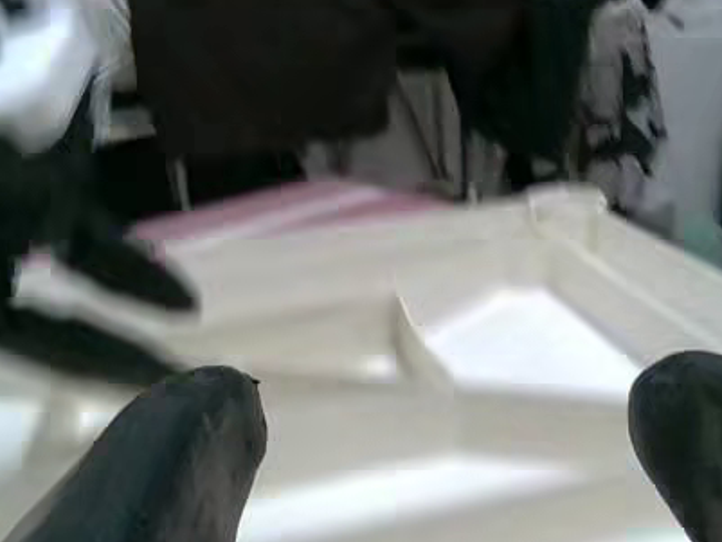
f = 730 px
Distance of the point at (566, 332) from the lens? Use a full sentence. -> In this image, the depth of the point at (566, 332) is roughly 35.4 cm.
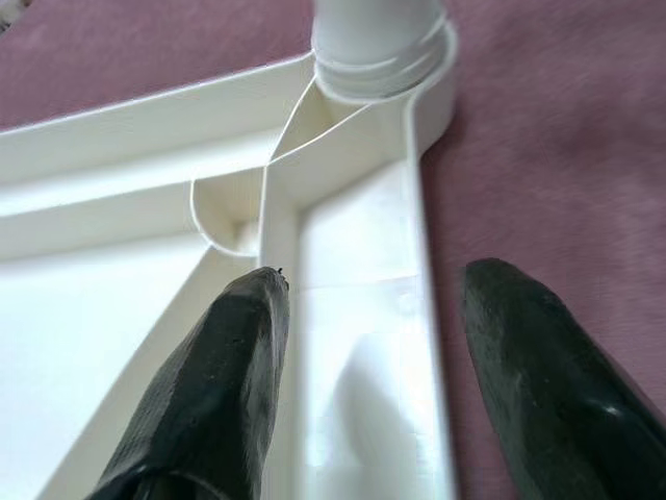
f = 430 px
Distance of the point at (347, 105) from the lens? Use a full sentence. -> In this image, the depth of the point at (347, 105) is roughly 16.4 cm.
